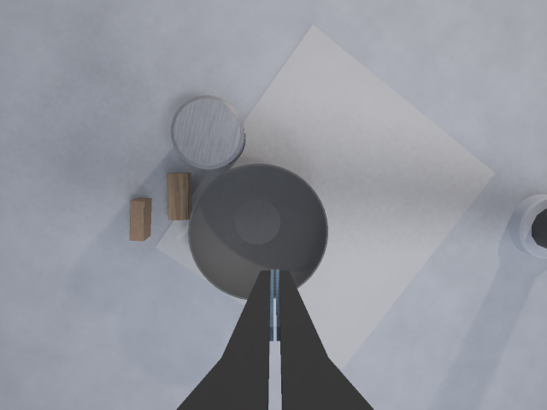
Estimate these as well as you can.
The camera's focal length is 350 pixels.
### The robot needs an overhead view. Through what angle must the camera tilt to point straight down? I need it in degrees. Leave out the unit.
9

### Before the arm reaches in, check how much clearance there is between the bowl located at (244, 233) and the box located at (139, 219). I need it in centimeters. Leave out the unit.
7.1

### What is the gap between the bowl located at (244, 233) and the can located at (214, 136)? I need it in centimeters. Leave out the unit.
0.6

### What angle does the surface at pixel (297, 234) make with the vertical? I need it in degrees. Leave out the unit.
44

